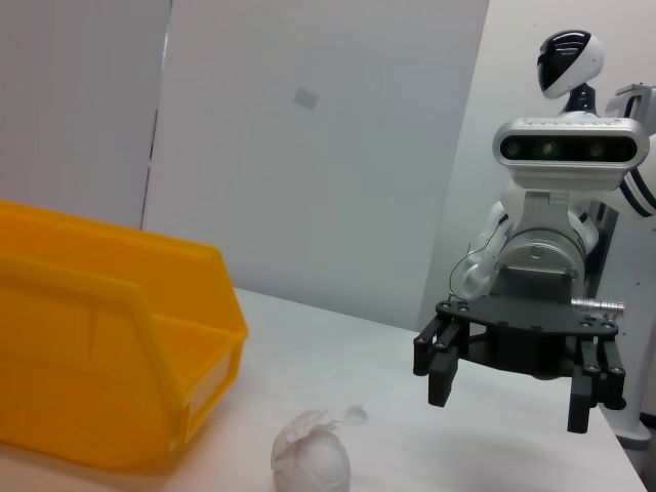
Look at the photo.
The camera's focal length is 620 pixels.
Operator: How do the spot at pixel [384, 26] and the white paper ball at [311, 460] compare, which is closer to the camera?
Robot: the white paper ball at [311, 460]
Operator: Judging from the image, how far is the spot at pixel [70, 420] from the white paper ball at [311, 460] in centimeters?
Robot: 14.3 centimeters
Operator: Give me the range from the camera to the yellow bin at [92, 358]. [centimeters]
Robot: 35.6 centimeters
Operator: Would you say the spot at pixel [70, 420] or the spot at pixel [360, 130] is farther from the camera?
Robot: the spot at pixel [360, 130]
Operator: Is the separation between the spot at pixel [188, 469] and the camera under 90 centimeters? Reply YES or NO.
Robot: YES
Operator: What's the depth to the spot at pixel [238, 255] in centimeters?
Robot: 85.0 centimeters
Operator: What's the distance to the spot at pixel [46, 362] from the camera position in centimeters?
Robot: 36.1 centimeters
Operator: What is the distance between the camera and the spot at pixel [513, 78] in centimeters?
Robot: 224.6 centimeters
